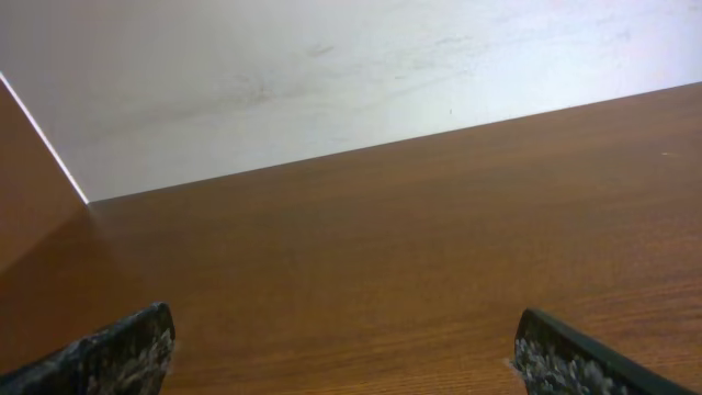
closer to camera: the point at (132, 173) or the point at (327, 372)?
the point at (327, 372)
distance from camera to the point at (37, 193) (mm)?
599 millimetres
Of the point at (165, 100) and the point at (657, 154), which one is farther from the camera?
the point at (165, 100)
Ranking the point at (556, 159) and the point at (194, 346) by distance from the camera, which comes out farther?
the point at (556, 159)
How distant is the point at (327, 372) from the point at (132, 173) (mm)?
575 millimetres
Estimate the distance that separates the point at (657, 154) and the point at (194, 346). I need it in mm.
548 millimetres
